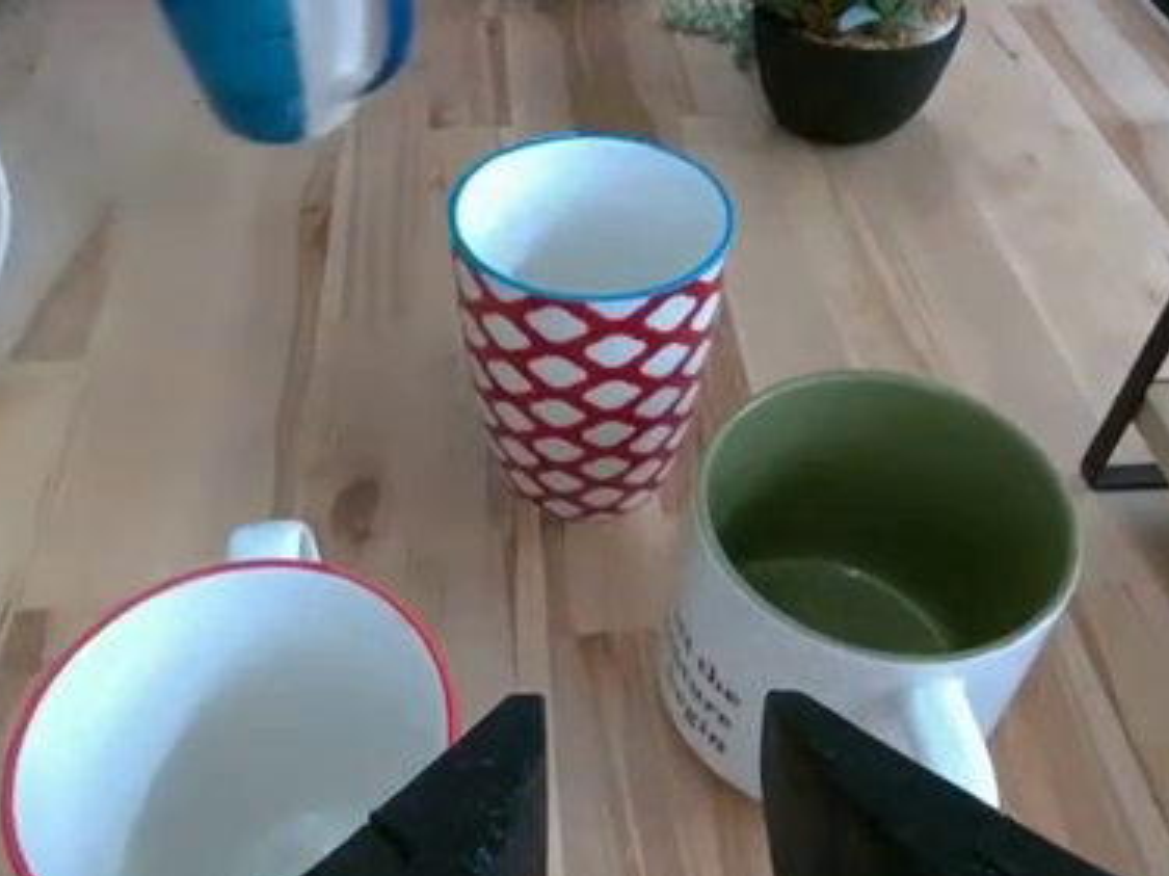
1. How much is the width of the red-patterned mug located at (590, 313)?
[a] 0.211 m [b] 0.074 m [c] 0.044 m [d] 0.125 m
[b] 0.074 m
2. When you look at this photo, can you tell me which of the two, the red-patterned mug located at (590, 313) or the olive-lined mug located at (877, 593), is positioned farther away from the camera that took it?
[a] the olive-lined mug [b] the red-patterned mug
[a] the olive-lined mug
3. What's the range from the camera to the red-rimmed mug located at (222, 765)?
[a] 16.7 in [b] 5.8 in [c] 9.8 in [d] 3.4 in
[c] 9.8 in
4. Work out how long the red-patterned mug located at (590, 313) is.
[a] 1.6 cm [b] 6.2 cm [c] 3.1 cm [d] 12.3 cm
[d] 12.3 cm
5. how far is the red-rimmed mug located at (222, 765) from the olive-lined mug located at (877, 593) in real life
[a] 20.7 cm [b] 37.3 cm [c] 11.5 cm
[a] 20.7 cm
